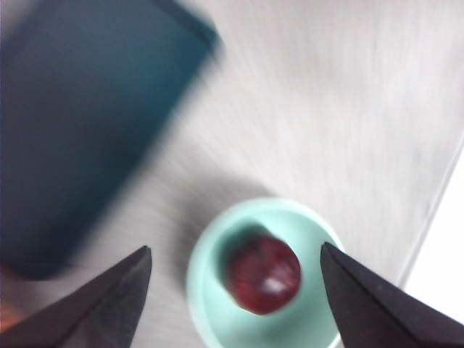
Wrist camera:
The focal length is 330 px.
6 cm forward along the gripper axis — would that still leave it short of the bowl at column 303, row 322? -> Yes.
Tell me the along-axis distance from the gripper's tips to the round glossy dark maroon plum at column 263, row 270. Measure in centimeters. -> I'd say 9.5 cm.
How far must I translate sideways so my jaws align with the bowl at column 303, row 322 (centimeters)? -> Probably 5.4 cm right.
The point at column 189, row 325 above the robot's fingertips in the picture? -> No.
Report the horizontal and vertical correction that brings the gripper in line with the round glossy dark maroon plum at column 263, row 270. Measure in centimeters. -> Move 1.8 cm right and 7.8 cm down.
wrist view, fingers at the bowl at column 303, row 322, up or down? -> In the picture, down.
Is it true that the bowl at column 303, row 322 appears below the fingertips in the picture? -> Yes.
